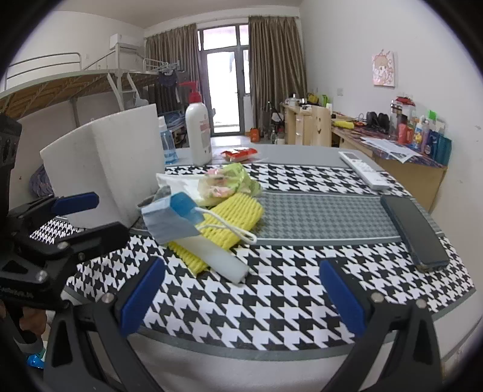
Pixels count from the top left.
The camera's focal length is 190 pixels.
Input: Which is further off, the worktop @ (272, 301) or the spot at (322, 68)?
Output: The spot at (322, 68).
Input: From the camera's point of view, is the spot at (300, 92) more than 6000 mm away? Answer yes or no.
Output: No.
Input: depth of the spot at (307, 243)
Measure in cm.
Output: 20 cm.
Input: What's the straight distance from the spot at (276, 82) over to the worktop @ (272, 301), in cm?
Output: 389 cm.
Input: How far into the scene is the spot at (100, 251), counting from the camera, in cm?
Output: 8 cm.
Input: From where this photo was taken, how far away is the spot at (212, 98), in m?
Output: 3.51 m.
